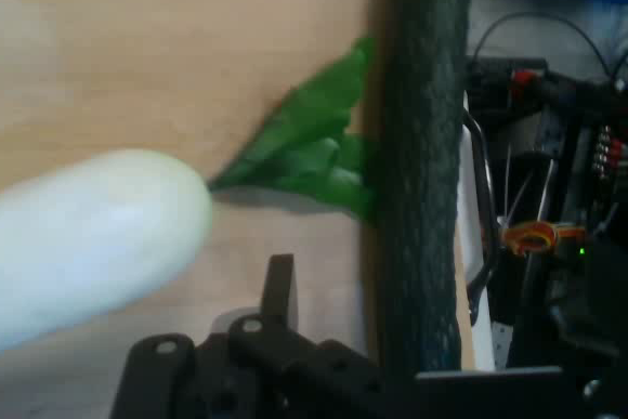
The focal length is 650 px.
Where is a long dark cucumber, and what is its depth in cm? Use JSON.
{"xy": [424, 147], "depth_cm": 26.3}
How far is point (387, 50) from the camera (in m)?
0.284
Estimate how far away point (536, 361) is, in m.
0.591
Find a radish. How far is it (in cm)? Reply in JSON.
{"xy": [77, 252], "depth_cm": 22.4}
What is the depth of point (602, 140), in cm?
59.2
